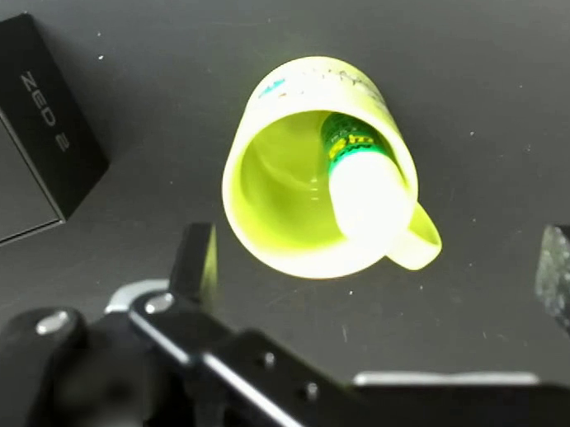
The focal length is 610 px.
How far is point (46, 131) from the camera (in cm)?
31.9
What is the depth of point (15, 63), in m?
0.311
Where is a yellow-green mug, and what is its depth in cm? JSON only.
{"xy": [274, 184], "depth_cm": 35.3}
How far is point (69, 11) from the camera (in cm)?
34.4
